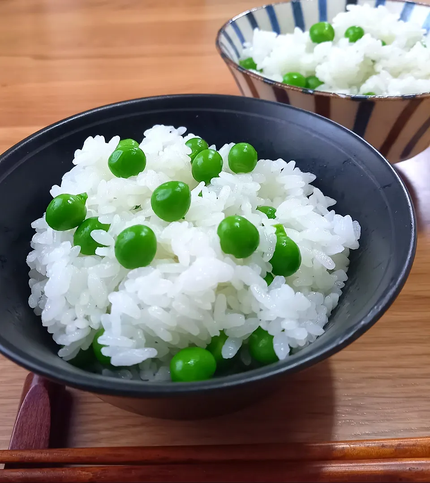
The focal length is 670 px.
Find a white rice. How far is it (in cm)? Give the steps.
Position in the image: (187, 260)
Edge pixels: (29, 273), (356, 246)
Size in the image = sqrt((356 - 29)**2 + (273 - 246)**2) = 328 px
Physical size ~ 8.0 cm
Depth = focal length * physical size / size in the image = 670 * 8.0 / 328 = 16.3 cm
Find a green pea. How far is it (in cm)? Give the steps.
Position in the image: (285, 254)
Edge pixels: (282, 225), (287, 276)
Size in the image = sqrt((287 - 282)**2 + (276 - 225)**2) = 51 px
Physical size ~ 1.3 cm
Depth = focal length * physical size / size in the image = 670 * 1.3 / 51 = 17.1 cm
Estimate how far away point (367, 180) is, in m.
0.176
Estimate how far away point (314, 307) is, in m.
0.162
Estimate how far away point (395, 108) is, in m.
0.207
